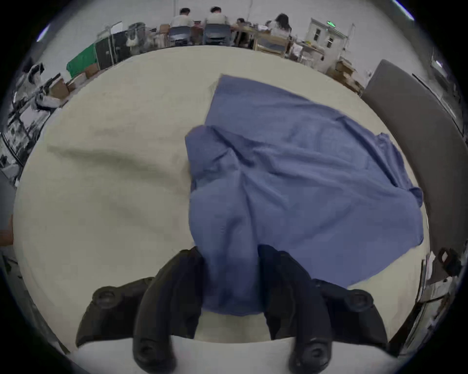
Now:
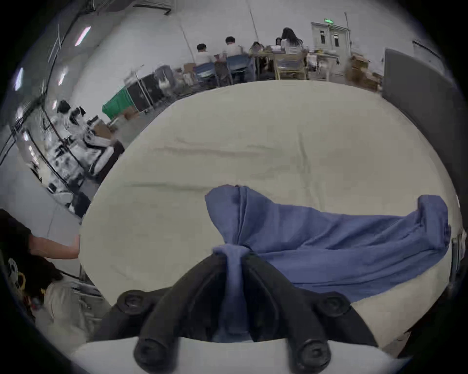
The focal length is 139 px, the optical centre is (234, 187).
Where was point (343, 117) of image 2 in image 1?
[323, 93]
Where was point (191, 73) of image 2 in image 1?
[165, 35]
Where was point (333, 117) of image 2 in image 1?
[311, 89]
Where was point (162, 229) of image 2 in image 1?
out of view
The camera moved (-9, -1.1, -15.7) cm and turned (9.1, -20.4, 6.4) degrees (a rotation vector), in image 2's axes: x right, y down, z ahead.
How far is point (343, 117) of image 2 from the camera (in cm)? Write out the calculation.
Same point in image 1: (323, 93)
Lens distortion: too large to triangulate
Estimated depth ≈ 42.3 cm
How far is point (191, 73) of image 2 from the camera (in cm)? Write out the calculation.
Same point in image 1: (165, 35)
Lens distortion: too large to triangulate
Estimated depth ≈ 292.4 cm
